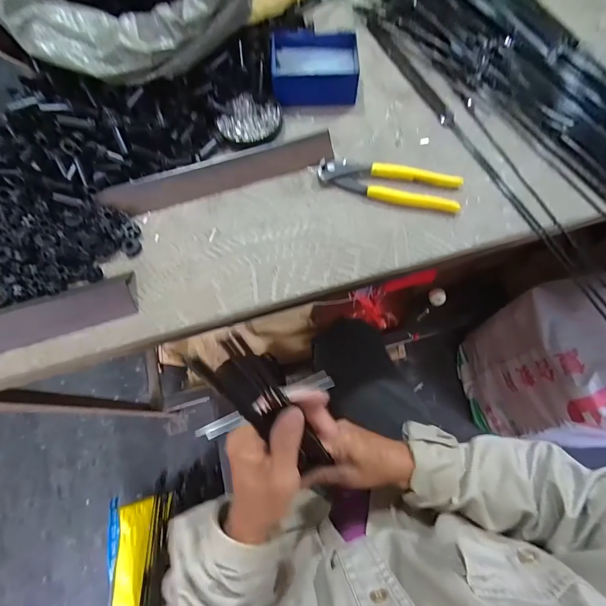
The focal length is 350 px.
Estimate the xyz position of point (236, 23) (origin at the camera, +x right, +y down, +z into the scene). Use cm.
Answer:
(-8.0, -33.4, 41.3)

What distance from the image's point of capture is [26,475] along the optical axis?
1.087m

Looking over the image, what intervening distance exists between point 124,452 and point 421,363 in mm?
994

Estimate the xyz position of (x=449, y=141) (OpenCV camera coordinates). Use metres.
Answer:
(0.184, -0.203, 0.434)

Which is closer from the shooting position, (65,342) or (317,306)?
(65,342)

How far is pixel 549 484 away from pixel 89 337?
1.510ft

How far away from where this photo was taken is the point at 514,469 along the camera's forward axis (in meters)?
0.329

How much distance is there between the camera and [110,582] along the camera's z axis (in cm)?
93.2

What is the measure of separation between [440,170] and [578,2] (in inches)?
15.73

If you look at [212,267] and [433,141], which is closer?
[212,267]

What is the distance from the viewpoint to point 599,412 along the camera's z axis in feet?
2.229

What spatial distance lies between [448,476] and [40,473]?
4.181 feet

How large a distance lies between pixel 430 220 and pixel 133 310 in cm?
34.1

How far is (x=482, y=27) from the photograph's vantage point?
482mm

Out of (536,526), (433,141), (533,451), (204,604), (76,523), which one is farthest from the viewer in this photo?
(76,523)

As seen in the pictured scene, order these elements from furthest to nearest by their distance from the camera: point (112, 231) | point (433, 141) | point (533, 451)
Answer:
point (433, 141)
point (112, 231)
point (533, 451)

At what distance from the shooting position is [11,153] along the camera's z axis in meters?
0.396

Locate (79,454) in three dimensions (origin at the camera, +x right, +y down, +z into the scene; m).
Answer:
(-0.703, 0.477, 1.086)

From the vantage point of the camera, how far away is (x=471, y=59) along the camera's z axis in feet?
1.556

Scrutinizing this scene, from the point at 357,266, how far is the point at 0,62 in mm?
501

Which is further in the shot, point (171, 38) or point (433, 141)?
point (433, 141)

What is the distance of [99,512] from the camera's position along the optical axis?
1022 millimetres

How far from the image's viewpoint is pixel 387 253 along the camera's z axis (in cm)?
38.1
